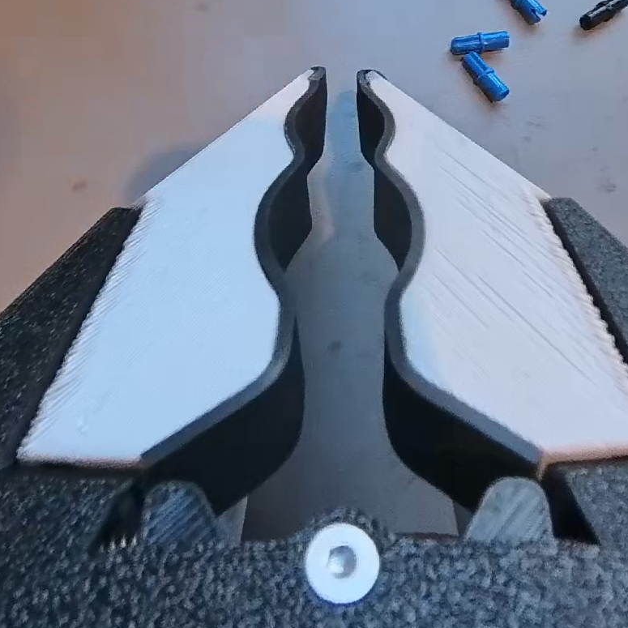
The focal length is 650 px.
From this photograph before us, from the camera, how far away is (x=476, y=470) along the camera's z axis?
0.07 m

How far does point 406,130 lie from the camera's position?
0.11 meters

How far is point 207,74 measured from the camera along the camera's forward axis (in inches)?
6.62

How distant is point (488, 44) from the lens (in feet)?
0.54

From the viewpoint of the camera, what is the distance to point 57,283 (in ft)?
0.28

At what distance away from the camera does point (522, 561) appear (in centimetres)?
5.8

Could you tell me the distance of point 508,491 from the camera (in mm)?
65

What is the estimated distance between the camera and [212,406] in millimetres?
73

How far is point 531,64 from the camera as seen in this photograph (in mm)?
171
